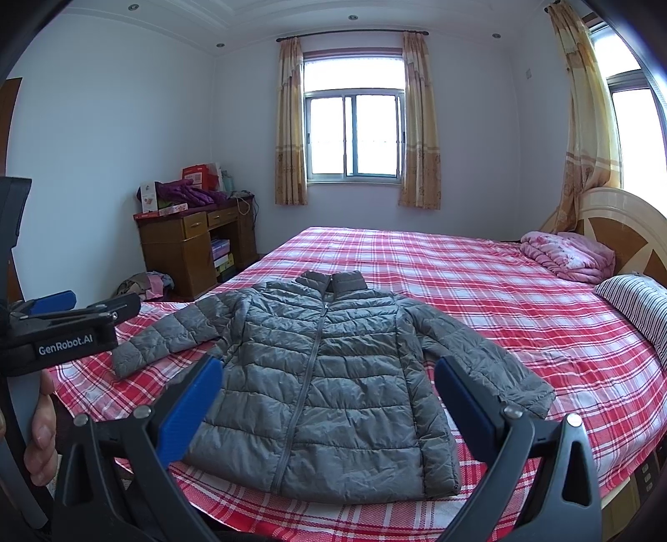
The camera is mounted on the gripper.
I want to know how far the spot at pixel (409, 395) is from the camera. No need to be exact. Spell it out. thirty-six centimetres
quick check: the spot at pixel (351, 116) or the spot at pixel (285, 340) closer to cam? the spot at pixel (285, 340)
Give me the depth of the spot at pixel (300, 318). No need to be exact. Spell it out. fifty-nine centimetres
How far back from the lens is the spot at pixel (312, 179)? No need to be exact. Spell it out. two hundred forty-one centimetres
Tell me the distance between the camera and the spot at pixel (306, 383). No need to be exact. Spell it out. forty-one centimetres
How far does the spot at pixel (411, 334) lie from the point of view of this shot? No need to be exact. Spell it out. forty-nine centimetres
